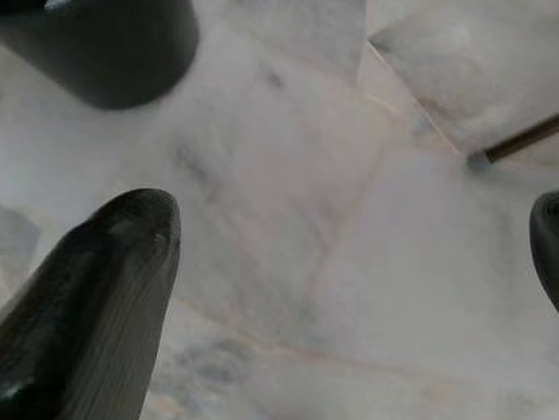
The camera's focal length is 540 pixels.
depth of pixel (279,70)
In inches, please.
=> 30.2
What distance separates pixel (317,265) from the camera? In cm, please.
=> 70.0
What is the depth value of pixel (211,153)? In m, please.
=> 0.746
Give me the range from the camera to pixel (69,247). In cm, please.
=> 7.0
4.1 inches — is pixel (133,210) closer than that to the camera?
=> Yes
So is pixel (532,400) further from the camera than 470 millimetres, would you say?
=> Yes
